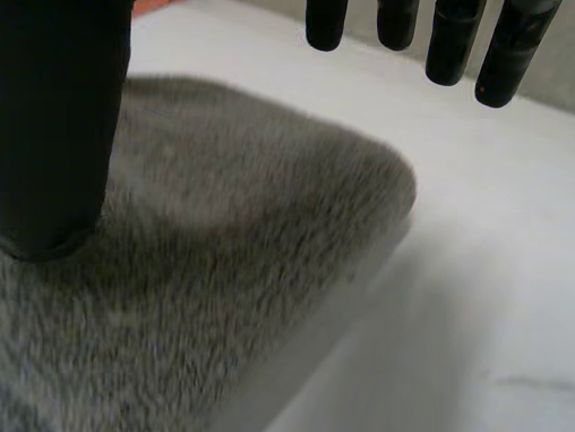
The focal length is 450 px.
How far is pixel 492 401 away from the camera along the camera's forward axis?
17.3 centimetres

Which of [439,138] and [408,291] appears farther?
[439,138]

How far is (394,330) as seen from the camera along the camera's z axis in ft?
0.65

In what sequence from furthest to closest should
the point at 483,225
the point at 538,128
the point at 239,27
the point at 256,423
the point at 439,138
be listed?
the point at 239,27 > the point at 538,128 > the point at 439,138 > the point at 483,225 > the point at 256,423

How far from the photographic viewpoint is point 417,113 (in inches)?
17.45

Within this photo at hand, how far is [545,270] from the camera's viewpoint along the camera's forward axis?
25.0 cm

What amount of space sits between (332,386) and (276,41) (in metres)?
0.54

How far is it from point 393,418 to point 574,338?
0.11 metres

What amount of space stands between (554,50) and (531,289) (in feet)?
1.53

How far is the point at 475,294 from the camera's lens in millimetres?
225

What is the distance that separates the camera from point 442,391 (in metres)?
0.17

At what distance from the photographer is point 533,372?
0.19 metres

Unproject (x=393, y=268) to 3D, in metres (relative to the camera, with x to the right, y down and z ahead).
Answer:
(0.056, 0.027, 0.233)

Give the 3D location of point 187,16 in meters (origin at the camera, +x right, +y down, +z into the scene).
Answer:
(-0.149, -0.298, 0.664)

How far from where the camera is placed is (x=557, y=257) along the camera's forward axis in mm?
262

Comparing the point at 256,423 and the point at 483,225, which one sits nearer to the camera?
the point at 256,423

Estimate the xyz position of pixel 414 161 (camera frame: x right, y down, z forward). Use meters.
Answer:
(0.100, -0.043, 0.344)

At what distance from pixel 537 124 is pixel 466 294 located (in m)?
0.36

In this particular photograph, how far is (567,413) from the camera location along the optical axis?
0.569 feet

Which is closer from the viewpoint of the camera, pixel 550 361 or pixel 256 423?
pixel 256 423

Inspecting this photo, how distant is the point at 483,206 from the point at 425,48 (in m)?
0.45

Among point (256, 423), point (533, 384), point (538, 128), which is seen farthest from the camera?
point (538, 128)

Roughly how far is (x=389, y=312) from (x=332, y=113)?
0.788 feet
